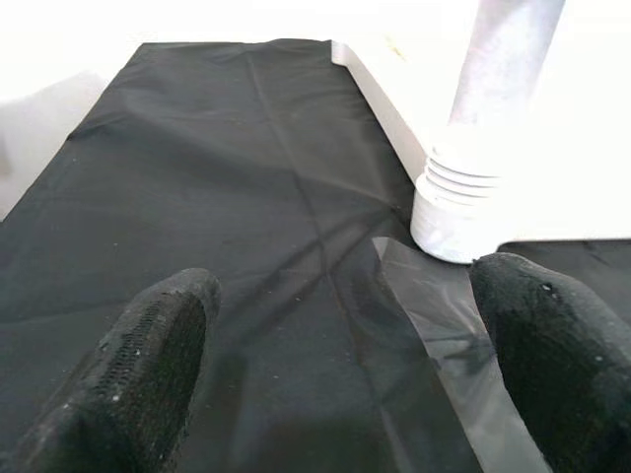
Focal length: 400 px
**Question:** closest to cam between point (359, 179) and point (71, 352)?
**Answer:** Point (71, 352)

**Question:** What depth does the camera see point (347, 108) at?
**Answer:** 44 cm

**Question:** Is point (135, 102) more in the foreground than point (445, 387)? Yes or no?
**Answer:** No

